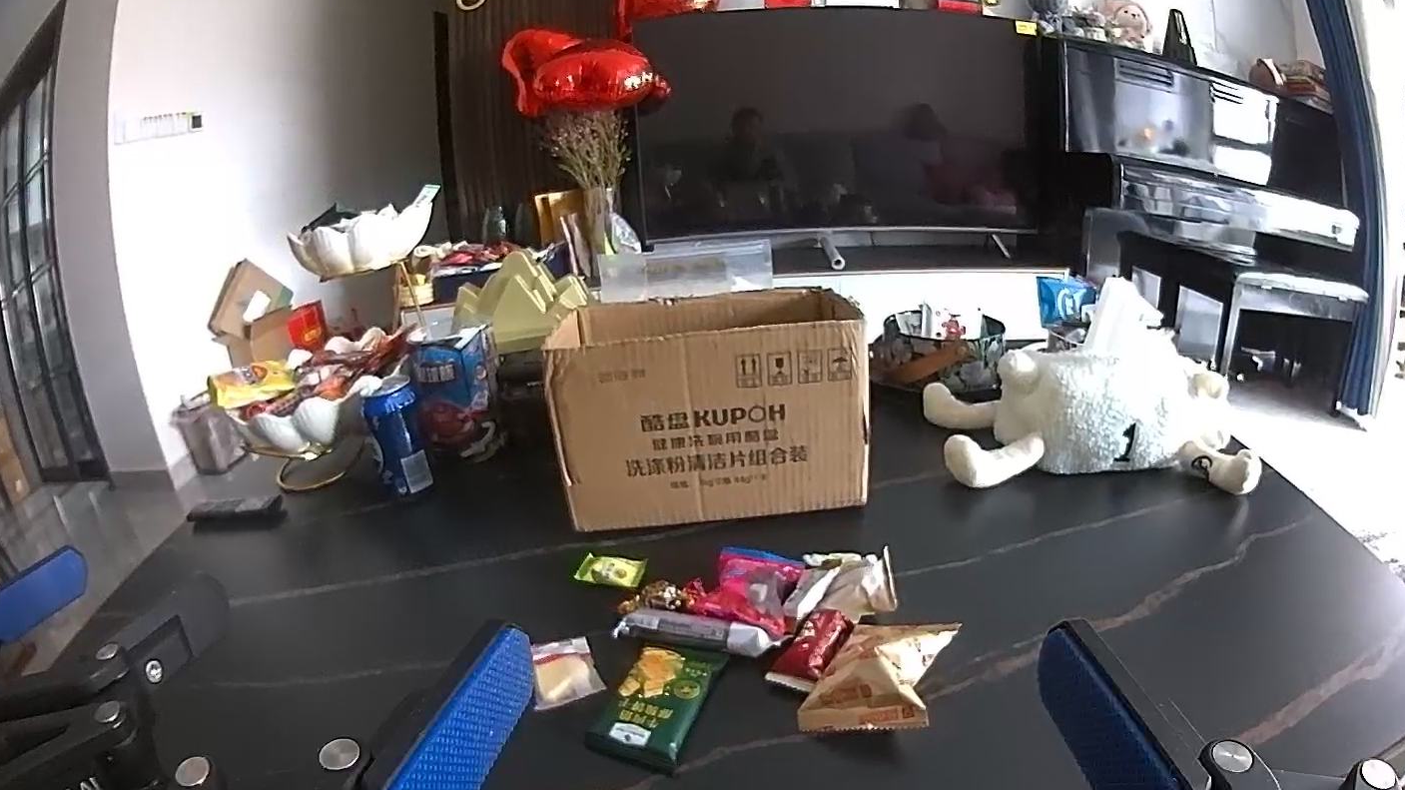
[request] The cardboard box seen at column 702, row 406: how wide, in cm? Number only.
[reply] 22.7
[request] how far away is the green packet seen at column 646, row 722 from the white plush toy seen at column 1112, row 402
In cm, please. Number only.
[reply] 43.9
[request] Distance from camera: which is greater, the white plush toy seen at column 1112, row 402 or the green packet seen at column 646, row 722?
[reply] white plush toy
